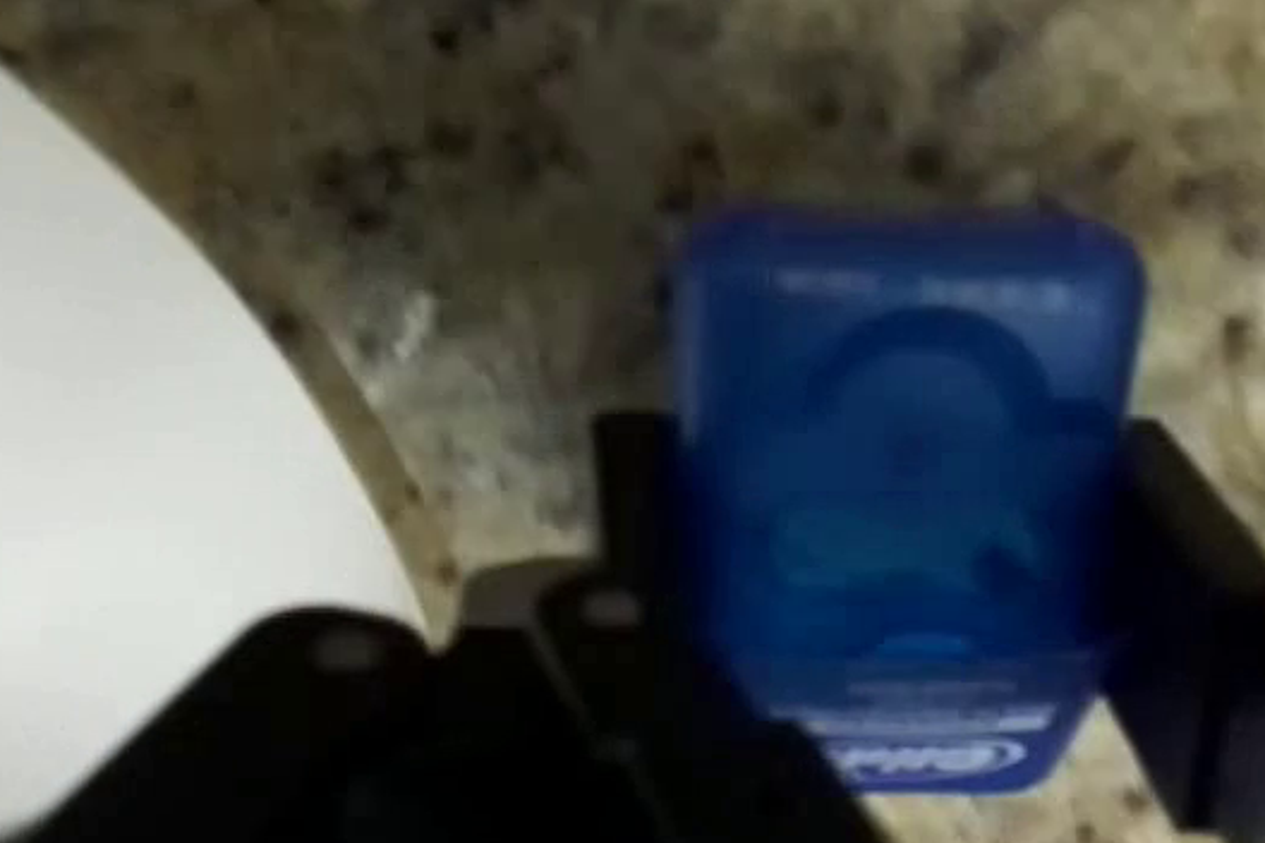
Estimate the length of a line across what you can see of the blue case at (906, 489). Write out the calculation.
Real size ≈ 5.3 cm
Endpoints: (904, 788), (909, 216)
Size in pixels = √((909 − 904)² + (788 − 216)²) = 572 px
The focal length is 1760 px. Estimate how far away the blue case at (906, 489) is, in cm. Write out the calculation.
Distance = focal length × real size ÷ size in pixels = 1760 × 5.3 ÷ 572 = 16.3 cm
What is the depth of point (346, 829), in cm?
10.9
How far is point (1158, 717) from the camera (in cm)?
15.1
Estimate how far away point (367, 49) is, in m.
0.176
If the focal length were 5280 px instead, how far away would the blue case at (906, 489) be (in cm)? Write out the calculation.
Distance = focal length × real size ÷ size in pixels = 5280 × 5.3 ÷ 572 = 48.9 cm
